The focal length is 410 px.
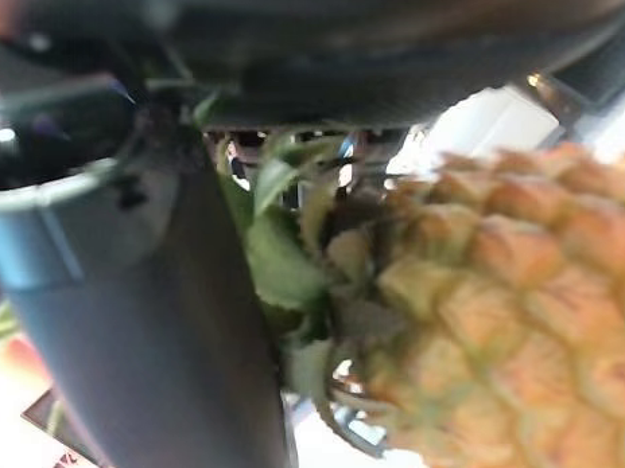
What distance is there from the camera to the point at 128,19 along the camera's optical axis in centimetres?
4.6

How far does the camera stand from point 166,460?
0.209 feet

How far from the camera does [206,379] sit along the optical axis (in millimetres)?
59

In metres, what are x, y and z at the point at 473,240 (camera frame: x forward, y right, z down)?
(0.072, 0.027, 0.001)

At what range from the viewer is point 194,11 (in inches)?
1.80

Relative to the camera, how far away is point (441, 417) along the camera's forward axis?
7.3 cm

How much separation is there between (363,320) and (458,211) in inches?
1.03

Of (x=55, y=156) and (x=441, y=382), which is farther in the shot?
(x=441, y=382)

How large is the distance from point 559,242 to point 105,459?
8.1 centimetres

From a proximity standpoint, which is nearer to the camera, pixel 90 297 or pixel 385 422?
pixel 90 297

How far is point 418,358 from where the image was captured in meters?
0.072

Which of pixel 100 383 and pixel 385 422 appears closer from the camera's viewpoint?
pixel 100 383

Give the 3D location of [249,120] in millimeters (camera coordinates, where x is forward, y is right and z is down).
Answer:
(67, -11, -19)

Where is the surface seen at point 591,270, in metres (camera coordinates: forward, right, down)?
(0.067, 0.042, 0.006)

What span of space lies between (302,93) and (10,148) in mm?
40

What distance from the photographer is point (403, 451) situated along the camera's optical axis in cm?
7.9

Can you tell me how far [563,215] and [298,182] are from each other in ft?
0.150

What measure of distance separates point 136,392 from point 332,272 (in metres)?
0.039

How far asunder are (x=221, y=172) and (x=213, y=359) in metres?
0.032

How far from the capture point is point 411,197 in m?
0.082

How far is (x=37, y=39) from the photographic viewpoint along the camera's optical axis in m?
0.046
